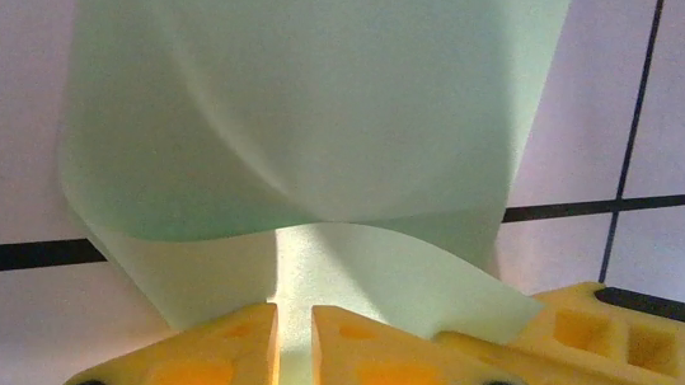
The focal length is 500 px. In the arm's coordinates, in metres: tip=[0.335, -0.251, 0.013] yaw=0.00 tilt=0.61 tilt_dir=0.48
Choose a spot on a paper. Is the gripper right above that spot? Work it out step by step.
Paper: pixel (327, 41)
Spot straight below the gripper: (284, 320)
Gap right in the picture ≈ 0.009 m
Gap up in the picture ≈ 0.053 m
Picture right, in the arm's axes = (cos(yaw), sin(yaw)) = (cos(0.00), sin(0.00)) = (1.000, 0.000)
Picture up, in the arm's axes = (-sin(yaw), cos(yaw)) = (0.000, 1.000)
Move = gap right × picture right + gap up × picture up = 0.009 × (1.000, 0.000) + 0.053 × (0.000, 1.000) = (0.009, 0.053) m
New position = tip + move = (0.335, -0.251) + (0.009, 0.053) = (0.344, -0.198) m
Distance to move = √(0.009² + 0.053²) = 0.054 m
Lined up (within 0.02 m)? 0.054 ≥ 0.02, so no
